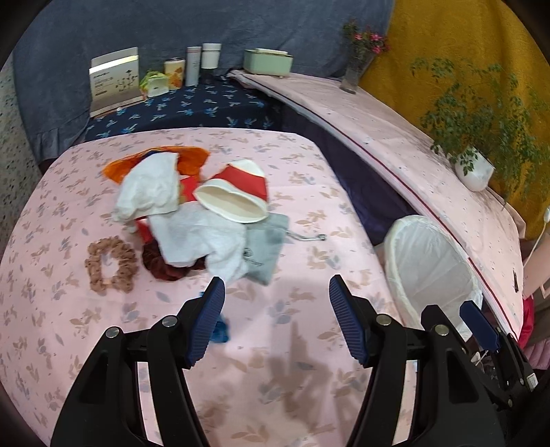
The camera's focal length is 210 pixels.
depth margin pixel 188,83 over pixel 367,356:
26 inches.
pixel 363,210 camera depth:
27 inches.
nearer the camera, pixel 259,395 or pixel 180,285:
Pixel 259,395.
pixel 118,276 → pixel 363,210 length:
28 inches.
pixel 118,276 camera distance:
7 inches.
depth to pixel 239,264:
9 inches.
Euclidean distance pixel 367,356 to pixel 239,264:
7 inches.
